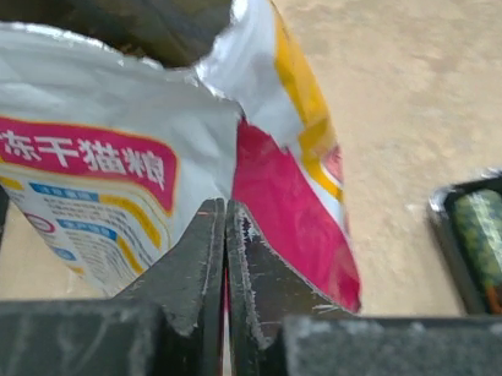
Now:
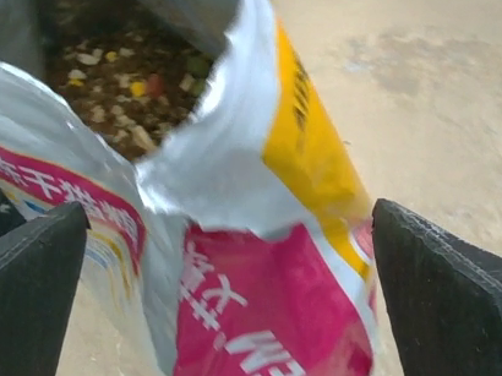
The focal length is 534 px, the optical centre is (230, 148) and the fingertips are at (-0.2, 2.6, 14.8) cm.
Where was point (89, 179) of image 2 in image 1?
[112, 129]
